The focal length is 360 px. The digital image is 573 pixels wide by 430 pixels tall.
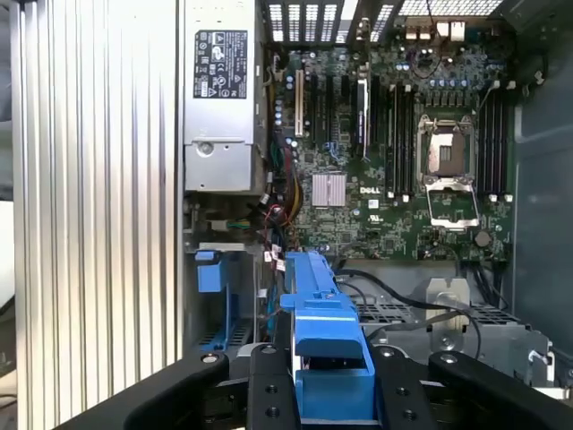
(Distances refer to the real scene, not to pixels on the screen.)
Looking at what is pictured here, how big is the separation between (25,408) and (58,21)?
573mm

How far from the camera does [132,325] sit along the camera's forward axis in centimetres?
51.6

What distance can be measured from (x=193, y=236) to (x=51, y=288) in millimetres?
315

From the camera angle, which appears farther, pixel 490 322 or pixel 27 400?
pixel 27 400

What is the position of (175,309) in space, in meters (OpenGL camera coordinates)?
(-0.106, -0.085, -0.337)

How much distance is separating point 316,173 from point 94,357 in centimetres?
42.1

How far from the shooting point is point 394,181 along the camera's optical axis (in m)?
0.474

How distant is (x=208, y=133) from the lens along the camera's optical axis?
0.336m

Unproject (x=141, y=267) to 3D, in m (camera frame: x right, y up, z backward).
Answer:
(-0.212, -0.069, -0.517)

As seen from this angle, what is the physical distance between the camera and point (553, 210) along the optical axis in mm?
403

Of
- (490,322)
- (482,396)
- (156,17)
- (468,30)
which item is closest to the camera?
(482,396)

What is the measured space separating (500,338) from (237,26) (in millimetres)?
433

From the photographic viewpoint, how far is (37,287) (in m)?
0.520

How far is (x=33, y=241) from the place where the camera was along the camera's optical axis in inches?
20.50

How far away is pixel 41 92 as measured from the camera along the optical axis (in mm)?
518

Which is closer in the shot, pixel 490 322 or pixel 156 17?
pixel 490 322

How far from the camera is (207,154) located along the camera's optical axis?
338 millimetres

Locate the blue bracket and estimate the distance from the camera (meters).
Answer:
(328,344), 0.095 meters
